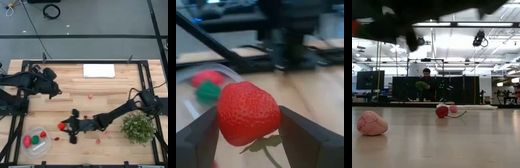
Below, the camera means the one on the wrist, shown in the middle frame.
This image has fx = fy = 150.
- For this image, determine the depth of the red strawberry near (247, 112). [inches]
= 3.3
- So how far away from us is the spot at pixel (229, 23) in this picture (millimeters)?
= 657
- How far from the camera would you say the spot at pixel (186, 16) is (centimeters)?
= 30.8
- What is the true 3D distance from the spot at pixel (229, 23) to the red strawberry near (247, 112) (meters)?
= 0.654
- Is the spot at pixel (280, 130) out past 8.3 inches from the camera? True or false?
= false
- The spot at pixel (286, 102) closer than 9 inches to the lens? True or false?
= false
